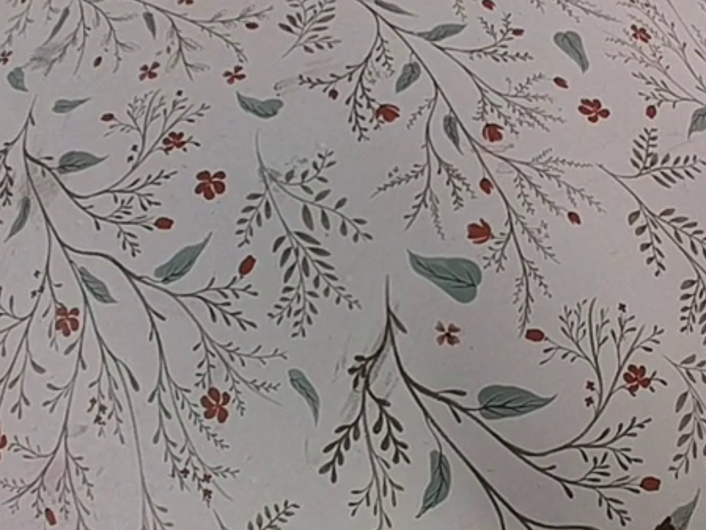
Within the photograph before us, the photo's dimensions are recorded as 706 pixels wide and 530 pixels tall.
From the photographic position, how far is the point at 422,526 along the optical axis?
193 mm

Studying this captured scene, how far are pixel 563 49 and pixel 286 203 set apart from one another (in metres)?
0.179

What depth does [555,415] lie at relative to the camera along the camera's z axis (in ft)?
0.671

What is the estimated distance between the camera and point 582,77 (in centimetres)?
26.5

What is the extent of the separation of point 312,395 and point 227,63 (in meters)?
0.185

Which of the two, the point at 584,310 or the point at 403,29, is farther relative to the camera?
the point at 403,29

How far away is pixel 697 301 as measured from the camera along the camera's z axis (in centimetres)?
21.7

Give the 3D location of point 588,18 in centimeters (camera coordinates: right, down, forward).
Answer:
(14.0, -15.4, 28.2)

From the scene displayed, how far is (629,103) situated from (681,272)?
10.0 centimetres

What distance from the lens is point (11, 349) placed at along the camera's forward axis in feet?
0.753

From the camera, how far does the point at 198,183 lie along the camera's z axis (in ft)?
0.831

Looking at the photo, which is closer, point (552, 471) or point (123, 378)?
point (552, 471)

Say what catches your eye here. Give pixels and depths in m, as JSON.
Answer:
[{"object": "table", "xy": [378, 235], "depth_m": 0.238}]

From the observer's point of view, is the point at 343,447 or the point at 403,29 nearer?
the point at 343,447

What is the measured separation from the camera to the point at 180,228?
0.805 ft

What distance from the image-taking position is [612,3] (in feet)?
0.943

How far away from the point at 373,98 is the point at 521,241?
10.4 centimetres

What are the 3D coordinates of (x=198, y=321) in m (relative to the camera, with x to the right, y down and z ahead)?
(-0.068, 0.024, 0.229)
